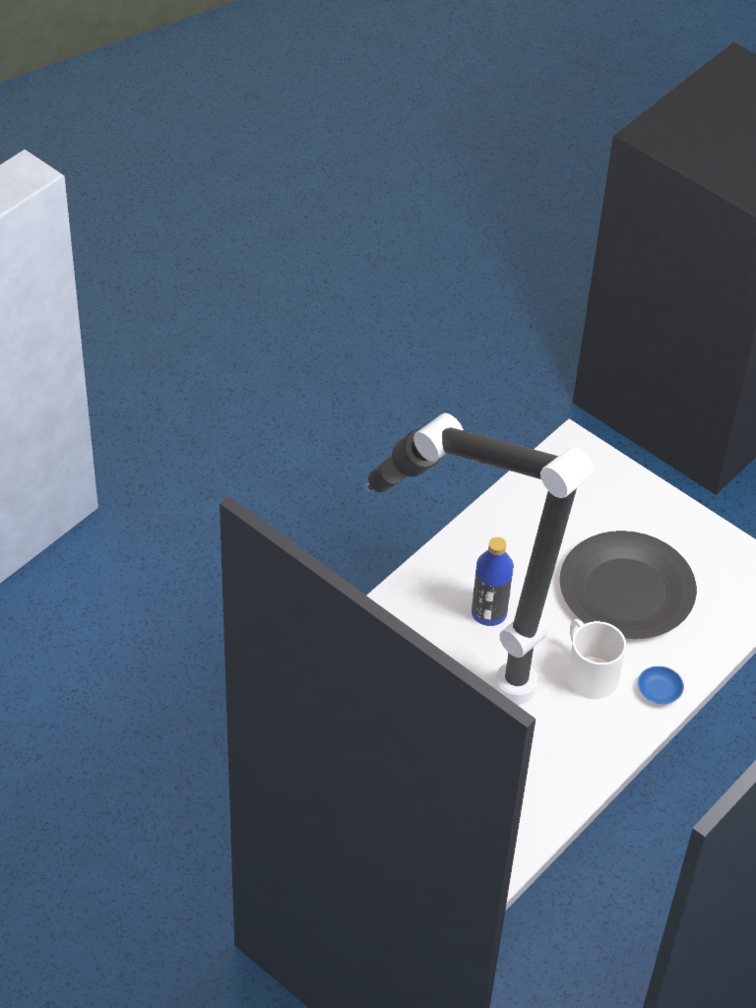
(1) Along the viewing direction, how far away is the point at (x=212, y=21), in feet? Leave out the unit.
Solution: 20.2
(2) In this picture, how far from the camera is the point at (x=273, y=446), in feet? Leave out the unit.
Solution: 16.8
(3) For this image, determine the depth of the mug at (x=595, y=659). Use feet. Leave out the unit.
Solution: 12.2
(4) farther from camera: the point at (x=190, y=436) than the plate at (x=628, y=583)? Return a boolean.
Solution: True
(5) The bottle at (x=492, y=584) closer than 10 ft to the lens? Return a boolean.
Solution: False
